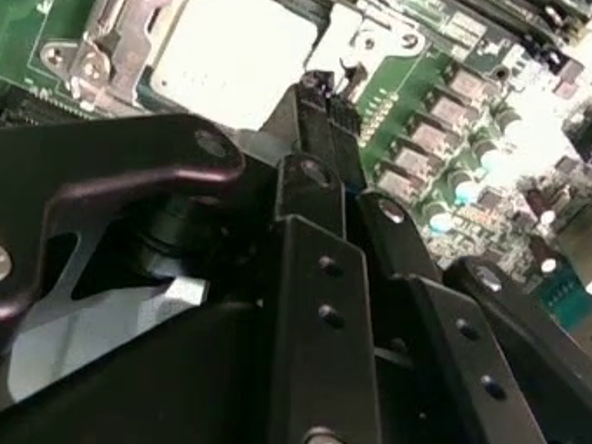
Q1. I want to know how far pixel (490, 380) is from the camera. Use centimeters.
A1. Close to 8.9 cm.

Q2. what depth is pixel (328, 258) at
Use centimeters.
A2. Approximately 9.6 cm.

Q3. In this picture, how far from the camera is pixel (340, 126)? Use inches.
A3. Around 5.9 in.

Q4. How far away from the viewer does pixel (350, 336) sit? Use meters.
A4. Depth: 0.083 m.

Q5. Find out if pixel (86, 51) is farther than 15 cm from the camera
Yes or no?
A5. yes

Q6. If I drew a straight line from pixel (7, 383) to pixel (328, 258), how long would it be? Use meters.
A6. Close to 0.044 m.

